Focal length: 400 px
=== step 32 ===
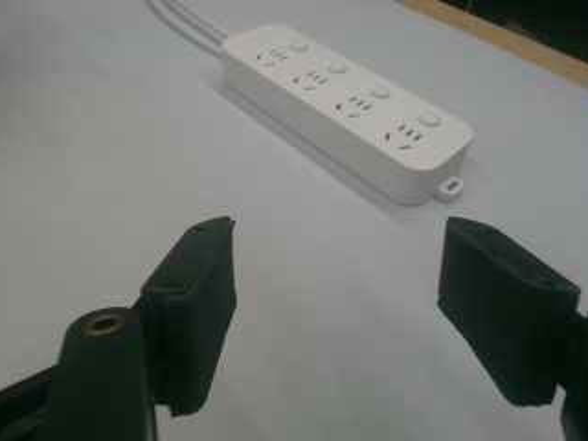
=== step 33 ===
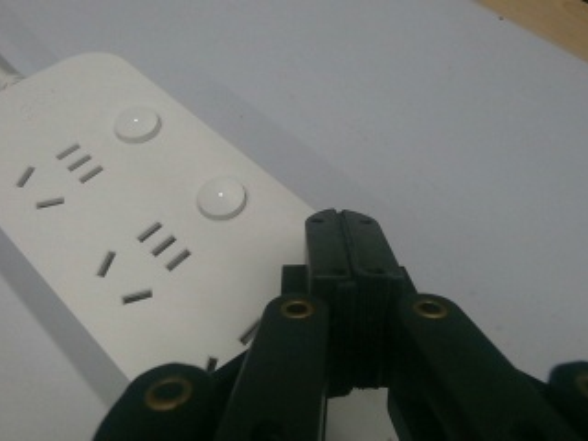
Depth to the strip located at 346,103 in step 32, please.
roughly 26.7 centimeters

